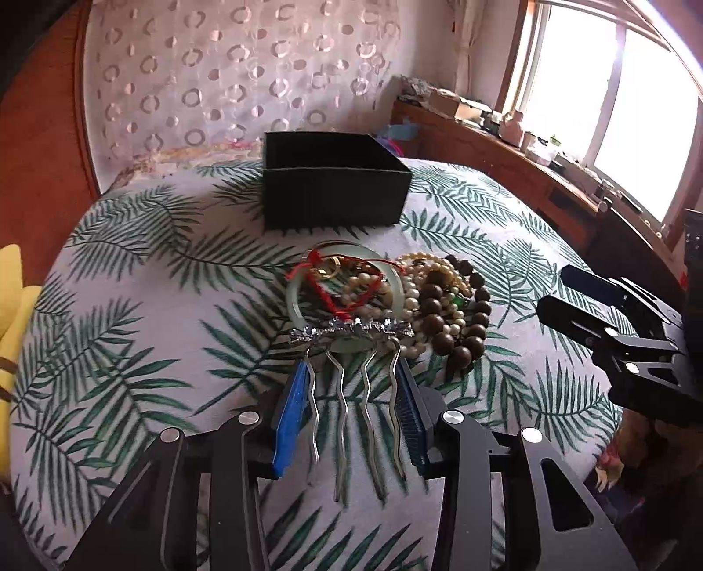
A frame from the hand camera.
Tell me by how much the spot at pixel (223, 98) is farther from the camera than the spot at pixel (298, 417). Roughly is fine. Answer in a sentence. It's 1256 millimeters deeper.
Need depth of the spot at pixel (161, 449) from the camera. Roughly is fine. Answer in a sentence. I'd estimate 55 millimeters.
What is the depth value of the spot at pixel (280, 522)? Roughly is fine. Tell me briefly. About 87 millimeters from the camera.
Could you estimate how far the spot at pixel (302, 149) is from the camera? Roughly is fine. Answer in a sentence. The camera is 274 millimeters from the spot at pixel (302, 149).
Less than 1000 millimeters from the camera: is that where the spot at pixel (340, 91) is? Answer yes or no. No.
